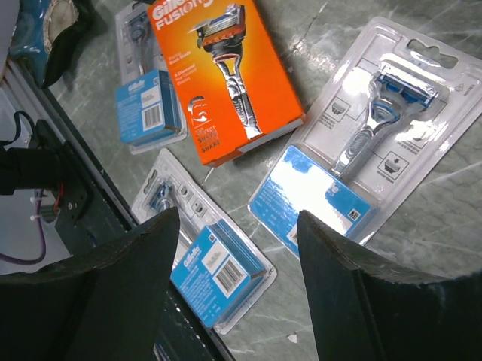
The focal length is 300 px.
I need to center on the blue pack at (147, 110). Shift left or right?
Answer: Relative to the end effector, the blue pack at (147, 110) falls on the left.
Along the approach axis only, how far from the fingertips to the orange pack at (239, 101)? In cm, please.
Answer: Along the gripper's pointing direction, the orange pack at (239, 101) lies ahead of the fingertips by 13.3 centimeters.
If I'm looking through this camera, how far away is the blue pack at (147, 110)? In cm, please.
Answer: The blue pack at (147, 110) appears at a camera distance of 33.9 centimeters.
